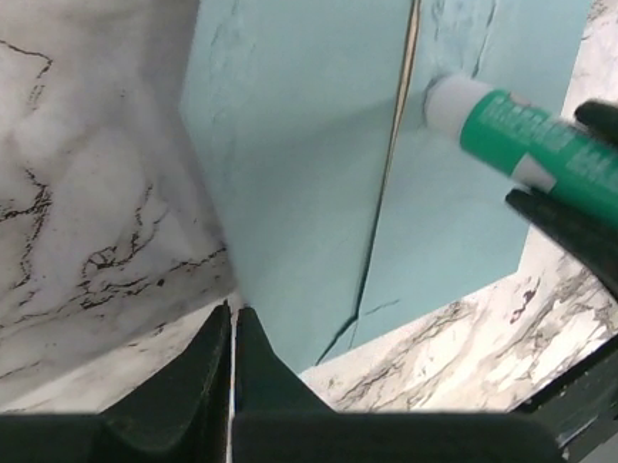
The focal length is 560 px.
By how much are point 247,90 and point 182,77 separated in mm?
15

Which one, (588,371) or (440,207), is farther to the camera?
(588,371)

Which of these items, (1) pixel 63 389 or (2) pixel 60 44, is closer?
(2) pixel 60 44

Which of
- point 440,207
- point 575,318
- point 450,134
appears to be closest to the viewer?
point 450,134

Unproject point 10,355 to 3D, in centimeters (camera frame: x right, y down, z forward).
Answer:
(-7.1, 2.9, 12.6)

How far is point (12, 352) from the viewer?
0.413 feet

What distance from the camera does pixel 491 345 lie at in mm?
277

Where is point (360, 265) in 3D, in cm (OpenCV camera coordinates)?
(1.6, 1.1, 18.2)

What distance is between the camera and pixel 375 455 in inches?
1.26

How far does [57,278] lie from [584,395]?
378mm

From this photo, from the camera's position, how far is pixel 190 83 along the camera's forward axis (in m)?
0.122

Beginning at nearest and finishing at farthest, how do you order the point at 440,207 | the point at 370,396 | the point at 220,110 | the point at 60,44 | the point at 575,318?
the point at 60,44 < the point at 220,110 < the point at 440,207 < the point at 370,396 < the point at 575,318

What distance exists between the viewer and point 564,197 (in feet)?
0.458

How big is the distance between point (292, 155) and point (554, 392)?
29.6cm

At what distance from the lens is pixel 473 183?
0.649ft

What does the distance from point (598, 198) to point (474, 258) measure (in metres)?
0.088

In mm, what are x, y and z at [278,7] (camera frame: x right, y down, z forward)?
(-7, -50, 126)

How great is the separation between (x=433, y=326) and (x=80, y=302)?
0.495ft

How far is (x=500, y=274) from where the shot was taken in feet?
0.781

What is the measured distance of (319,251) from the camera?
0.168 metres

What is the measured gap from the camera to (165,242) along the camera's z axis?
5.46 inches

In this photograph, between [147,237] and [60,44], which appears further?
[147,237]
